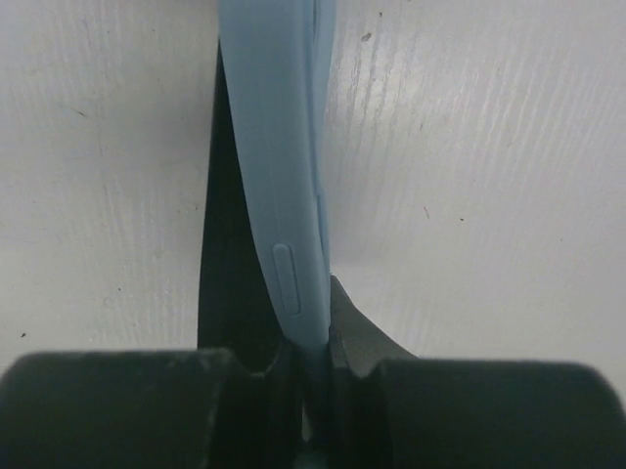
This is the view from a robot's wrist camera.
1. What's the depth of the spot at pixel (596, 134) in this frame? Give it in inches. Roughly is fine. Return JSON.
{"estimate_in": 5}
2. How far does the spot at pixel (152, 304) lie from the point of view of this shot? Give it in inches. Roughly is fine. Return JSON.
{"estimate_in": 6}
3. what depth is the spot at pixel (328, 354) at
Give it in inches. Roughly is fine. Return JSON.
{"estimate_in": 3}
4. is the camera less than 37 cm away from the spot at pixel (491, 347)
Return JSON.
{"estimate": true}
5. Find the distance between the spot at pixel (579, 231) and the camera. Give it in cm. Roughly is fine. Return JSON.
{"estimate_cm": 15}
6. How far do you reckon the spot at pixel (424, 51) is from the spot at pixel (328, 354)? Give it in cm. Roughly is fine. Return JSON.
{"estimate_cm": 9}
